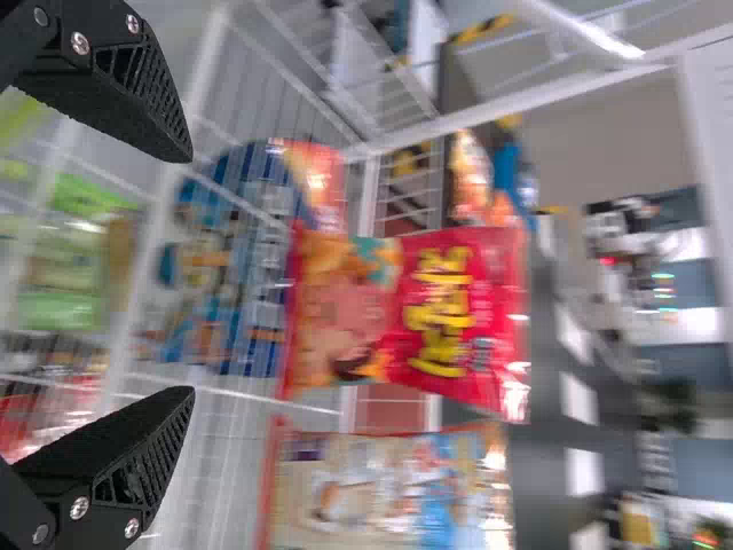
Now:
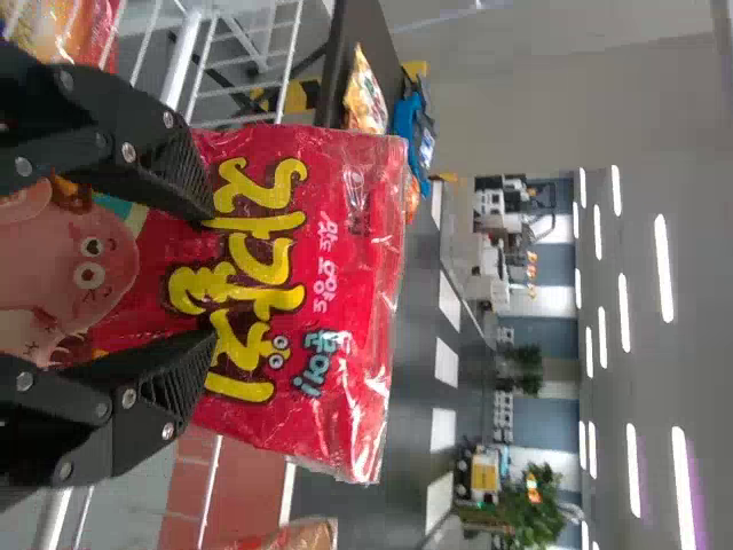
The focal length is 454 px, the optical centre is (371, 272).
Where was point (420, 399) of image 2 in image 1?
[556, 441]
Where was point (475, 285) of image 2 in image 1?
[599, 314]
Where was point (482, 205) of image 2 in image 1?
[595, 230]
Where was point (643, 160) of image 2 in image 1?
out of view
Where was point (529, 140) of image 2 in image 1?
[632, 164]
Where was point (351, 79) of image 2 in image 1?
[455, 147]
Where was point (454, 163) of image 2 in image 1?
[557, 196]
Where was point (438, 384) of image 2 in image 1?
[574, 422]
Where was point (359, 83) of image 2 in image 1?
[462, 149]
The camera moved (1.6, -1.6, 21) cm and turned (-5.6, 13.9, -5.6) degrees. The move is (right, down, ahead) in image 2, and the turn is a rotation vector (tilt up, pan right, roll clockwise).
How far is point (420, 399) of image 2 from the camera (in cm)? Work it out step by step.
In image 1: (556, 441)
Lens distortion: small
Without the rotation = (556, 441) rotated by (5.6, -13.9, 5.6) degrees = (420, 394)
Disparity in y = 394 - 399 = -5 px, too small to triangulate
Estimated depth ~ 509.8 cm
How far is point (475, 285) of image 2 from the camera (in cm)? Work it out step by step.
In image 1: (599, 314)
Lens distortion: small
Without the rotation = (599, 314) rotated by (5.6, -13.9, 5.6) degrees = (471, 283)
Disparity in x = 471 - 475 = -4 px, too small to triangulate
Estimated depth ~ 756.8 cm
